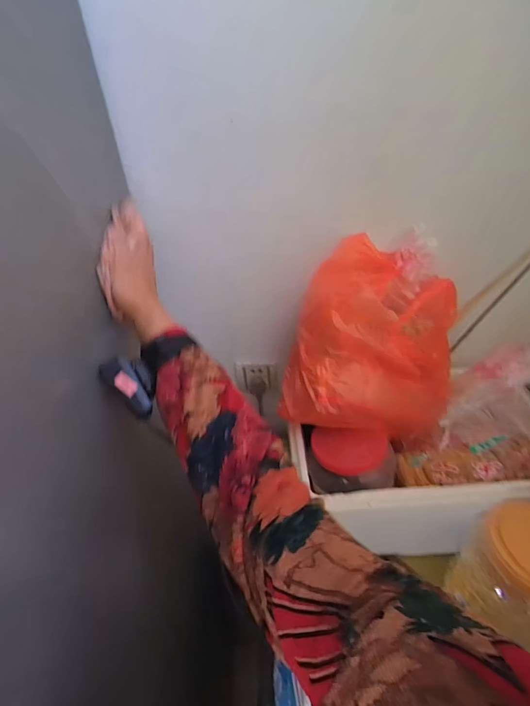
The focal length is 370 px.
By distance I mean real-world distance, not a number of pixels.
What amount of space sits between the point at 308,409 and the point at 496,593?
0.336 meters

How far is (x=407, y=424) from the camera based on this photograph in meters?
0.590

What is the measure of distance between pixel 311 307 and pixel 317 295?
2.3 centimetres

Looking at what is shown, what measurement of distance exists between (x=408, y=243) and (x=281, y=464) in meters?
0.453

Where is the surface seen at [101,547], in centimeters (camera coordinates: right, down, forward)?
(-26.4, 31.4, 59.3)

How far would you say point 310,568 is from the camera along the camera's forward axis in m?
0.229

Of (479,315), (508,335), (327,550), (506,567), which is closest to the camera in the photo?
(327,550)

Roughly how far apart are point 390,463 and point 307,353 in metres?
0.231

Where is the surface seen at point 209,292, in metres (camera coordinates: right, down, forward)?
(-0.099, -0.109, 0.662)

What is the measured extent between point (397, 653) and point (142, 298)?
37.4 centimetres

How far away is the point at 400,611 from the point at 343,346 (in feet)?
1.257

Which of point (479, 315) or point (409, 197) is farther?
point (479, 315)

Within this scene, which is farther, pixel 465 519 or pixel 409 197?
pixel 409 197

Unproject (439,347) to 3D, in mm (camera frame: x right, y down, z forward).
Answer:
(291, -9, 613)

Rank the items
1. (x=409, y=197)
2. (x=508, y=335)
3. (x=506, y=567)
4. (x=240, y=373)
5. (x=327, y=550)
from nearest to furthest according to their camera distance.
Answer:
(x=327, y=550), (x=506, y=567), (x=508, y=335), (x=409, y=197), (x=240, y=373)

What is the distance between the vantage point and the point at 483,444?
0.549 m

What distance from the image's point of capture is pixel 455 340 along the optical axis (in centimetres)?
71.1

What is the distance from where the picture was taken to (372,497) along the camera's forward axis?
0.538m

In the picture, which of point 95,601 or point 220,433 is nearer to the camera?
point 220,433

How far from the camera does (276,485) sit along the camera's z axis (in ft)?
0.950

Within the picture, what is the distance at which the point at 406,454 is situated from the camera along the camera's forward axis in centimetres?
60.9

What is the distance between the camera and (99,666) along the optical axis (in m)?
0.550

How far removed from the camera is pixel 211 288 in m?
0.659
